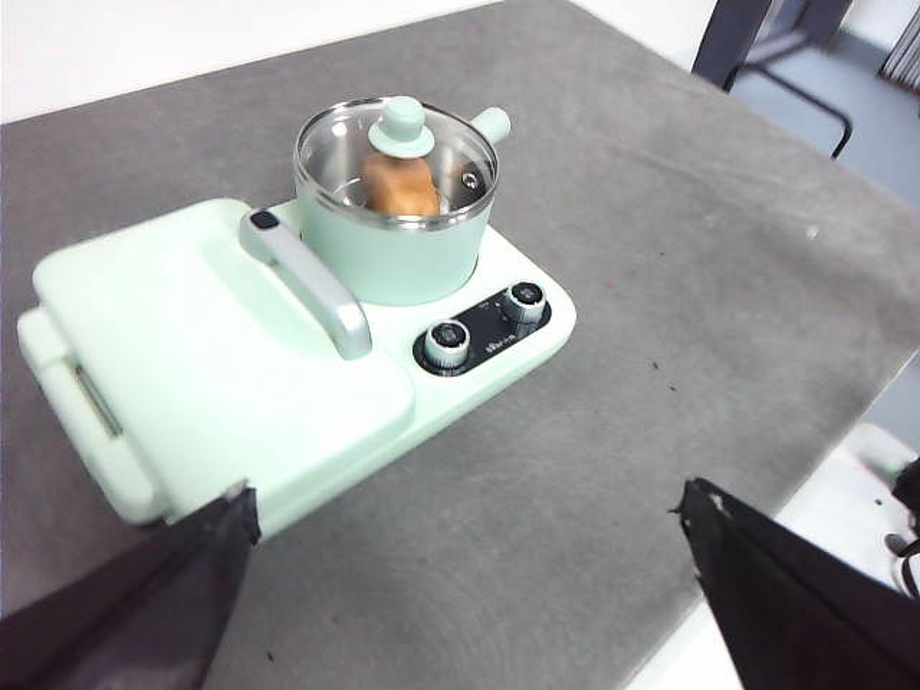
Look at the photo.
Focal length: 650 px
The axial distance from the jaws to the mint-green knob at 400,135 is 39.4 cm.
In the photo, the mint-green knob at 400,135 is found to the left of the gripper.
The gripper's vertical error to the mint-green knob at 400,135, expressed in its own frame, is 4.8 cm up.
